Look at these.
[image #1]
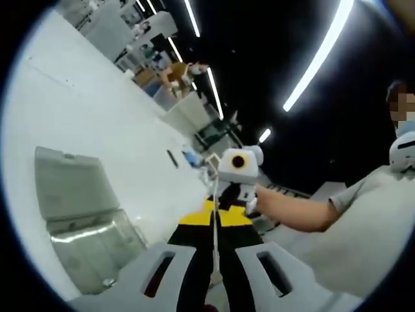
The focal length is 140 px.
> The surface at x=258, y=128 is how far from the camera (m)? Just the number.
4.68
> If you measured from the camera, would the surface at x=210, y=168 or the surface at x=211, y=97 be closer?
surface at x=210, y=168
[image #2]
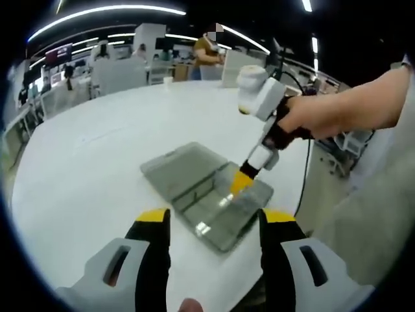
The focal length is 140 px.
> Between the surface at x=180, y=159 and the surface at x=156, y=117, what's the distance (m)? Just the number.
0.28
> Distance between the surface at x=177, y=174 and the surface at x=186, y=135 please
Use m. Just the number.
0.18
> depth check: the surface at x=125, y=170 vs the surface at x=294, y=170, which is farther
surface at x=294, y=170
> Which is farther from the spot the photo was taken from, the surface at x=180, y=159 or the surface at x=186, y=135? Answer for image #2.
surface at x=186, y=135
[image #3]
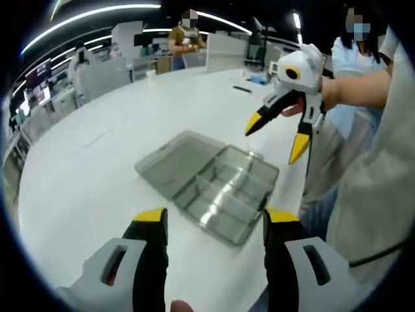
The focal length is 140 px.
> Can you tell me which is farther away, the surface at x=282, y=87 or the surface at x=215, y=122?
surface at x=215, y=122
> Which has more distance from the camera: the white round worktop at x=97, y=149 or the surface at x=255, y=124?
white round worktop at x=97, y=149
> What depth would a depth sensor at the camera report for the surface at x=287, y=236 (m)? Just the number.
0.06
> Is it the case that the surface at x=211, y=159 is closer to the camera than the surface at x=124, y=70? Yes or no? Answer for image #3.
yes
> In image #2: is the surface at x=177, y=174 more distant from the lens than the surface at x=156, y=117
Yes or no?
no
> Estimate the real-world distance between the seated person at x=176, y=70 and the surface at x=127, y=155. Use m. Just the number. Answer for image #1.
1.37
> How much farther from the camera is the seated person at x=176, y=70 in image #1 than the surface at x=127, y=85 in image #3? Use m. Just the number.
0.55
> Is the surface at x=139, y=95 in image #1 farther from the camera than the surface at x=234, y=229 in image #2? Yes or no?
yes
